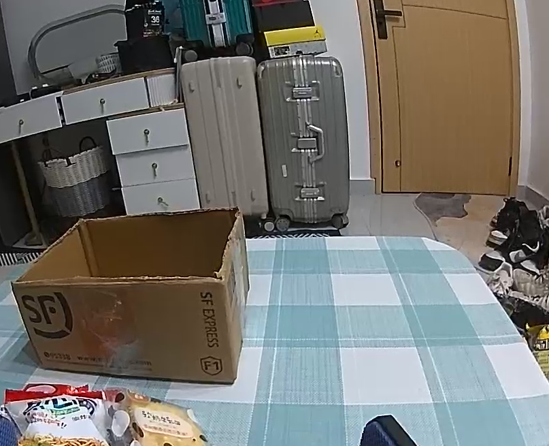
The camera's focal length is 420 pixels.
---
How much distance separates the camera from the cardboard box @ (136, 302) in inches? 12.2in.
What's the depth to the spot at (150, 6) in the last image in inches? 64.3in.
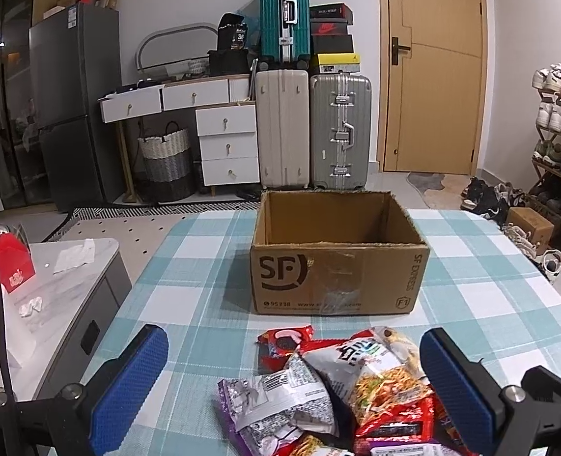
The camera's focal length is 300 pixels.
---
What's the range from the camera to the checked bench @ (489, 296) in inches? 14.8in.
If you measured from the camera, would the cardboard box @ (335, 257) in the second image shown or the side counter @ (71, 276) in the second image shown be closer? The cardboard box.
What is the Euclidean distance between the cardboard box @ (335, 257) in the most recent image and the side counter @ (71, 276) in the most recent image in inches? 26.3in.
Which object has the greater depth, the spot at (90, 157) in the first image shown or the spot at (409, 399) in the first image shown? The spot at (90, 157) in the first image shown.
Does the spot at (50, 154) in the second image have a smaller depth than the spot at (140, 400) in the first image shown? No.
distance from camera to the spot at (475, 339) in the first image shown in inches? 15.3in.
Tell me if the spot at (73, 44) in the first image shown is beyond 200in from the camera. No.
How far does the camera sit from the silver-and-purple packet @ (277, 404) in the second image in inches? 8.2in.
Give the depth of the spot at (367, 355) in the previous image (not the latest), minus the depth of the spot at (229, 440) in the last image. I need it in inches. 5.6in.
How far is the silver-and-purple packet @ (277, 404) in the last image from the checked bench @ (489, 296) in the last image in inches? 14.3in.
